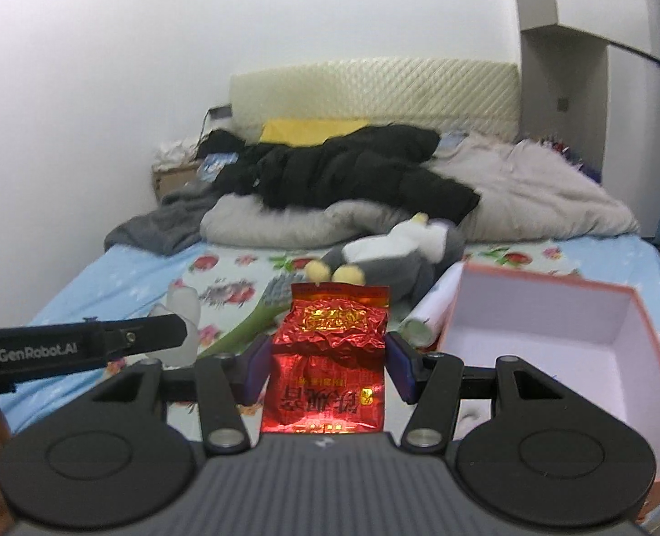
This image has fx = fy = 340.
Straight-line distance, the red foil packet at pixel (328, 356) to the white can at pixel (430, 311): 38.6cm.
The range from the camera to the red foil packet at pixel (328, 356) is 15.1cm.
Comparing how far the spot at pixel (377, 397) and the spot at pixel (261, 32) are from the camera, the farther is the spot at pixel (261, 32).
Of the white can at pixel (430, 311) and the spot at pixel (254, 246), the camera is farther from the spot at pixel (254, 246).
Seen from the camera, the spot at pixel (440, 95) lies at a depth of 173.1cm.
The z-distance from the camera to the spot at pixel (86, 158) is 129.1cm.
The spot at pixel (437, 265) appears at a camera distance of 60.9cm.
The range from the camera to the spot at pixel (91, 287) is 75.2cm.
